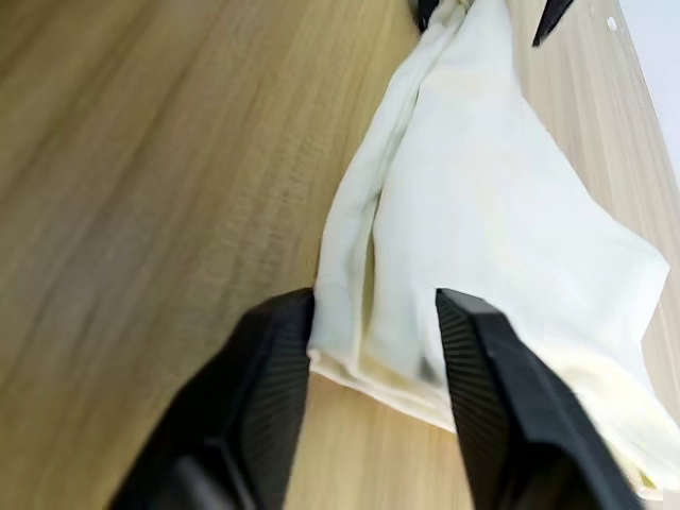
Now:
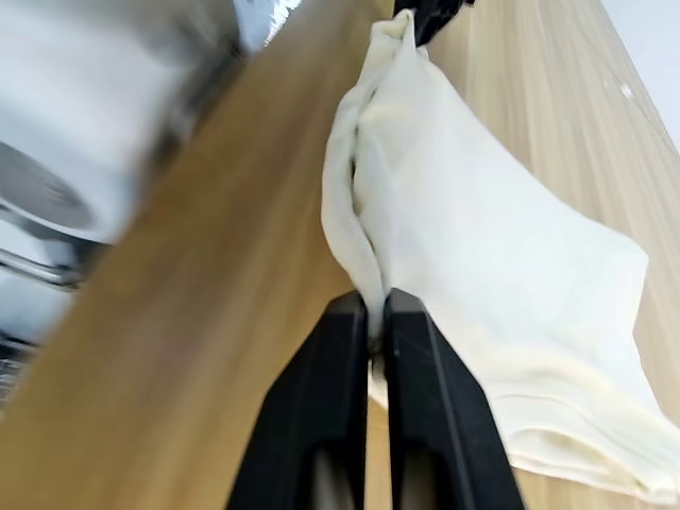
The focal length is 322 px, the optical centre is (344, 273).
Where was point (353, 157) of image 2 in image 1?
moved
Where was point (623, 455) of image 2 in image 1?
[595, 396]
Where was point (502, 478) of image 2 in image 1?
on the gripper
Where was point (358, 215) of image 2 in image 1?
moved
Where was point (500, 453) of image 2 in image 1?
on the gripper
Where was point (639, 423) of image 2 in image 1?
[615, 362]
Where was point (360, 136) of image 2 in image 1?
moved
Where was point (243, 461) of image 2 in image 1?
on the gripper
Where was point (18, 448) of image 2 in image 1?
out of view
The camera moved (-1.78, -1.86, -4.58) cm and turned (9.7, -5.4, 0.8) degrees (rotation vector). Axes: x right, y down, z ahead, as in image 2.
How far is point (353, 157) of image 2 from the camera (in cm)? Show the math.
Same point in image 1: it moved, so can't triangulate
Depth by eye ~ 12.8 cm
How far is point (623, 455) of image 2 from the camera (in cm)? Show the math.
Same point in image 1: (595, 396)
Lens distortion: small
Without the rotation = (595, 396) rotated by (-9.7, 5.4, -0.8) degrees = (677, 474)
Parallax in x = 677 - 623 = 54 px
Pixels from centre = 677 - 344 = 333 px
Depth = (focal length * move right - pixels from centre * move ahead) / parallax = (322 * (-1.78) - 333 * (-4.58)) / 54 = (-573.16 - (-1525.14)) / 54 = 951.98 / 54 = 17.6 cm
